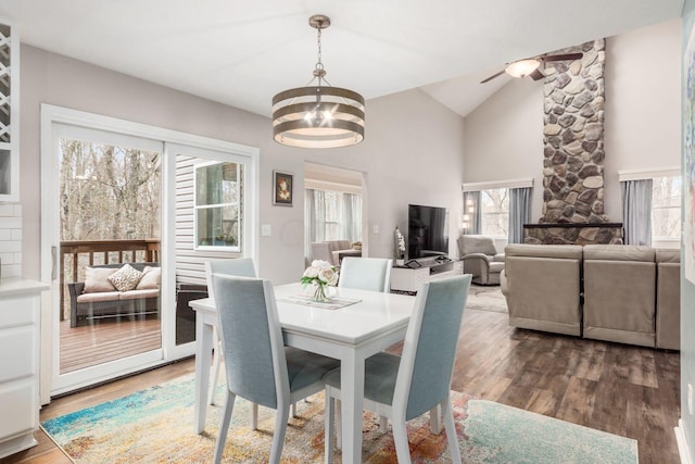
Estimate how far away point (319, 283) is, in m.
2.227
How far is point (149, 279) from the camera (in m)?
3.217
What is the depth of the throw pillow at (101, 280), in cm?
294.3
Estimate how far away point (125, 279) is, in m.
3.100
